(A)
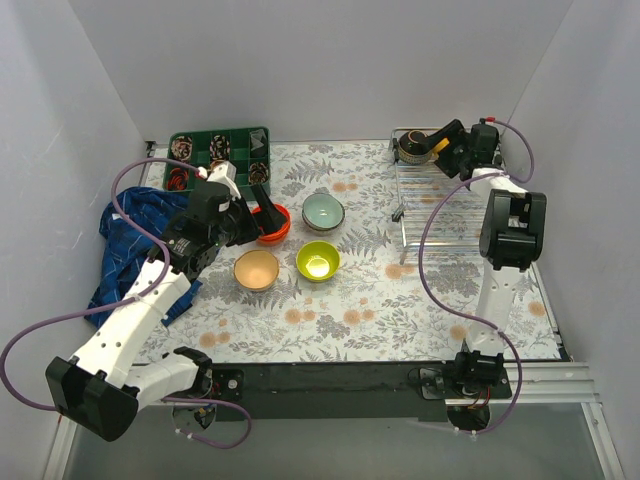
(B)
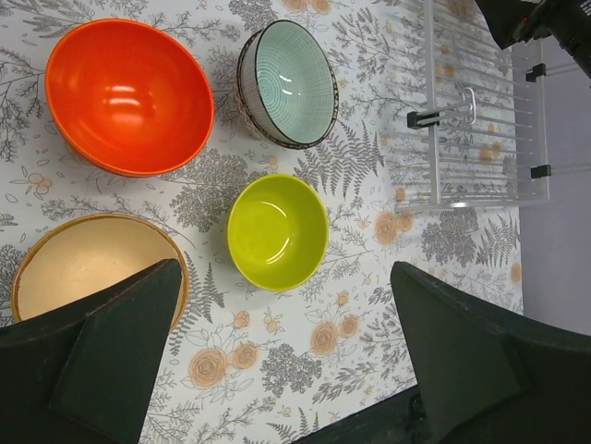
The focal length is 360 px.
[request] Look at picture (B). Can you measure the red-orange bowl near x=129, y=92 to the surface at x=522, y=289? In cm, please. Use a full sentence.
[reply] The 3D distance between the red-orange bowl near x=129, y=92 and the surface at x=522, y=289 comes to 78.9 cm.
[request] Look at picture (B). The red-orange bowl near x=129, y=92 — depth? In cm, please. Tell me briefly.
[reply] The red-orange bowl near x=129, y=92 sits 27.9 cm from the camera.
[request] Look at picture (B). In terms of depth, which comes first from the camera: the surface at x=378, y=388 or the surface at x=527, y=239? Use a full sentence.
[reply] Weighing the surface at x=378, y=388 against the surface at x=527, y=239 for camera distance, the nearer is the surface at x=378, y=388.
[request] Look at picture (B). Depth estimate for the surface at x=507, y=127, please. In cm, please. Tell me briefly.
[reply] The depth of the surface at x=507, y=127 is 67.3 cm.
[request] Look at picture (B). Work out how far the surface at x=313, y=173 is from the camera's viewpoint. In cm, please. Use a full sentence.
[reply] The surface at x=313, y=173 appears at a camera distance of 43.4 cm.
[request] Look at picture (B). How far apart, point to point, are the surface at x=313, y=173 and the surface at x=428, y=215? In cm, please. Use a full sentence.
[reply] In the real scene, the surface at x=313, y=173 and the surface at x=428, y=215 are separated by 22.0 cm, point to point.
